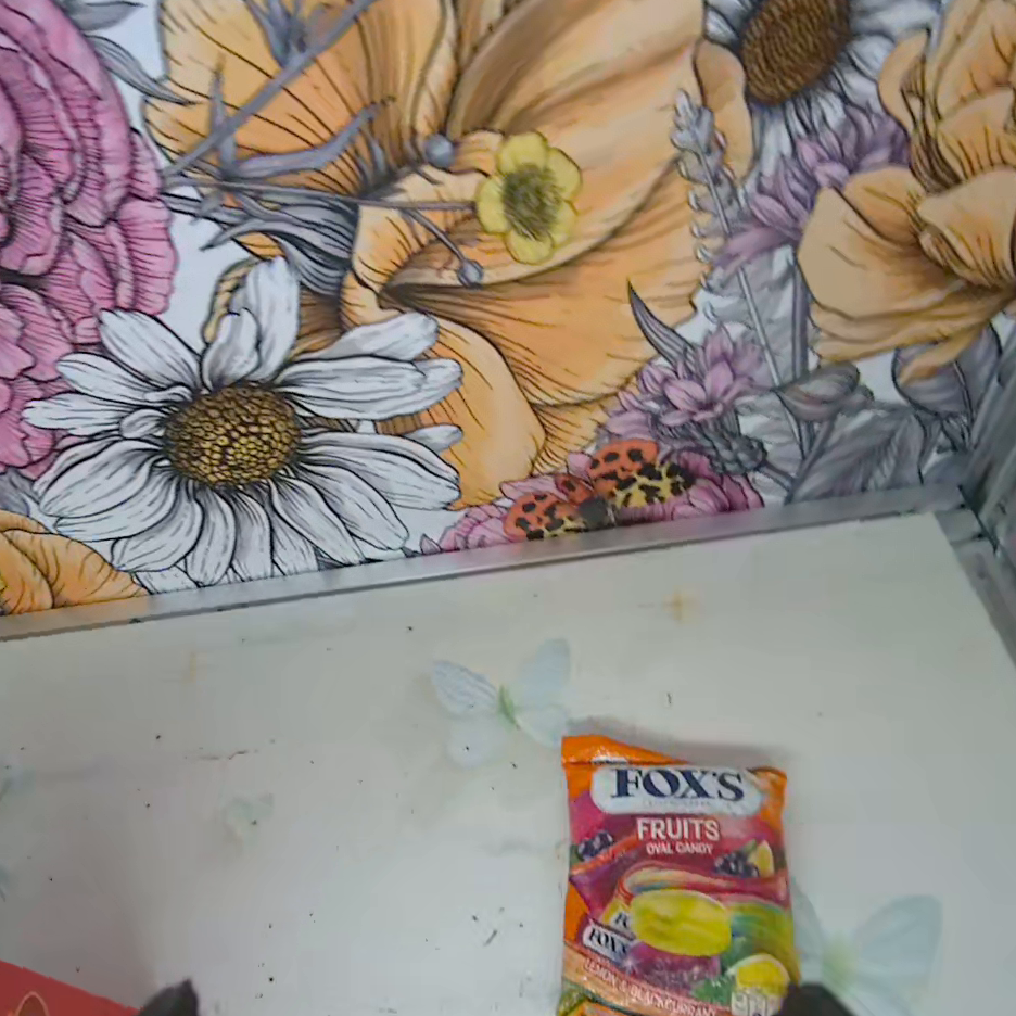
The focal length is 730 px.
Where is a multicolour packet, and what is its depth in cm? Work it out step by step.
Pixel: (678, 886)
Edges: (570, 884), (788, 888)
Span in pixels = √((788 − 570)² + (888 − 884)²) = 218 px
True span ≈ 11.7 cm
Depth = focal length × true span ÷ span in pixels = 730 × 11.7 ÷ 218 = 39.2 cm
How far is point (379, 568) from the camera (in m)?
0.614
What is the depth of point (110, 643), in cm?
59.7
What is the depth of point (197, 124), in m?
0.372
